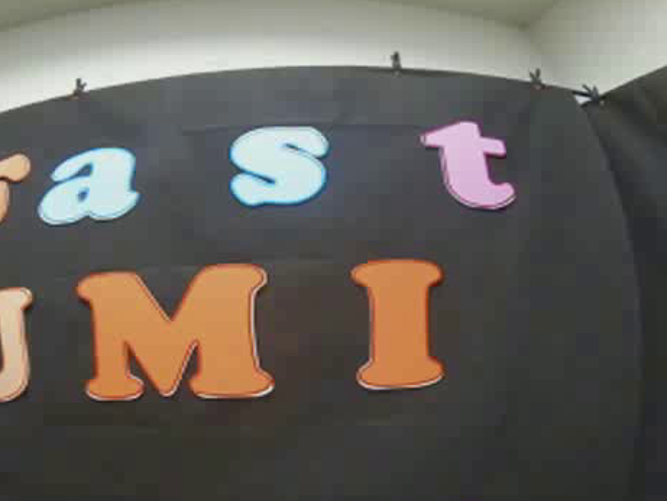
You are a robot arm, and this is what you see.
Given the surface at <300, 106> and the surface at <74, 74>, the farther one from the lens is the surface at <74, 74>.
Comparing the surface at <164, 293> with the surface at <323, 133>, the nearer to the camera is the surface at <164, 293>.
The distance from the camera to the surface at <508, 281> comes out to 102 centimeters.
